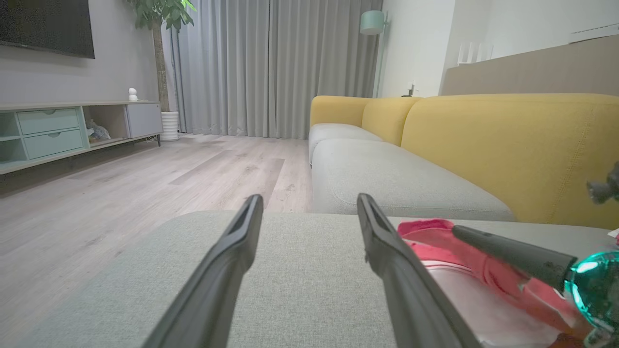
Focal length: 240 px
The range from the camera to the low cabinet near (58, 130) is 1.50 meters.
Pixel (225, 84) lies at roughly 3.49 meters from the camera.
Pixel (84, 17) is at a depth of 1.84 meters.
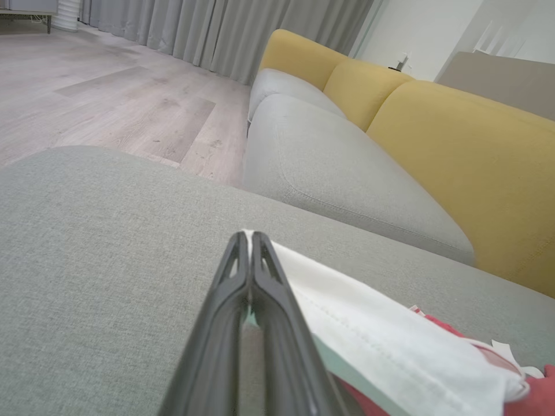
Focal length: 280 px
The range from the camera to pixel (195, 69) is 3.10 meters.
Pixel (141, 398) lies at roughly 0.15 meters from the camera.
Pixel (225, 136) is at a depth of 1.67 meters.
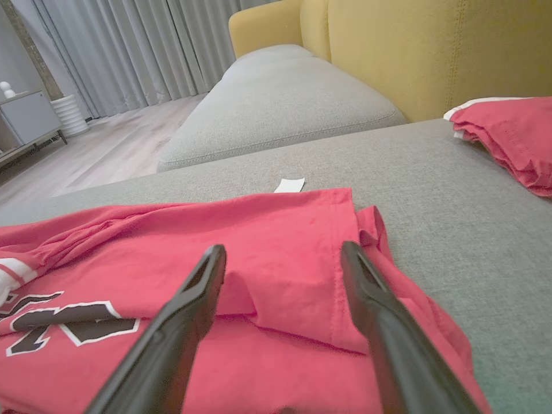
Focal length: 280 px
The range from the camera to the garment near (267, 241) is 0.18 meters.
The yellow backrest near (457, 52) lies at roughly 0.48 meters from the camera.
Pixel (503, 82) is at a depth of 0.48 meters.
